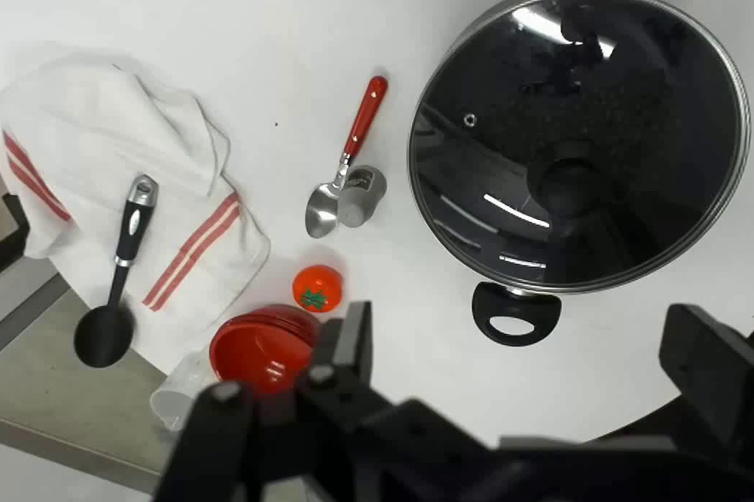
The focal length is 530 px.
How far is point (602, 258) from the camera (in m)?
0.47
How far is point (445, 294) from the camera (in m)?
0.65
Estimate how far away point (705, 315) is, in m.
0.15
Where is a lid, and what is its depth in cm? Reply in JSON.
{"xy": [625, 123], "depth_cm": 47.1}
